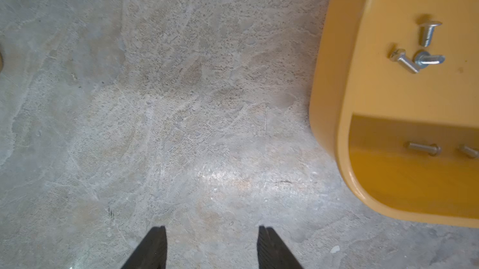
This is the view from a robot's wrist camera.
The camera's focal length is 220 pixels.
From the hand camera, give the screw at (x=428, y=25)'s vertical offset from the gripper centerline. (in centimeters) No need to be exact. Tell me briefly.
7 cm up in the tool frame.
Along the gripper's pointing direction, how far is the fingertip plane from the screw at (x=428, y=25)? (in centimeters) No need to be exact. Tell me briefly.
Around 10 cm forward.
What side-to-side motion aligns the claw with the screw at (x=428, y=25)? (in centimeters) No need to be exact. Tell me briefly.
For the screw at (x=428, y=25): 15 cm to the right.
